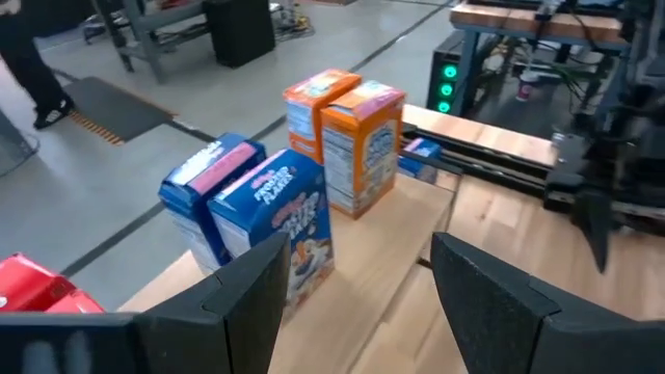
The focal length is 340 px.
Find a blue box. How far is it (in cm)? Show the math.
Location: (232, 155)
Edge pixels: (187, 243), (226, 133)
Size in pixels = √((226 - 187)² + (243 - 133)²) = 117 px
True size ≈ 9.1 cm
Depth = focal length · true size / size in pixels = 340 · 9.1 / 117 = 26.4 cm
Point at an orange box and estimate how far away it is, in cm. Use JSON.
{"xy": [361, 133], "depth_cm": 28.6}
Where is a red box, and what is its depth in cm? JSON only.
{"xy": [33, 287], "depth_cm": 17.4}
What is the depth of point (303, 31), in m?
3.991
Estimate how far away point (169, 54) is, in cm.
363.5
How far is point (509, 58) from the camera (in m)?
2.388
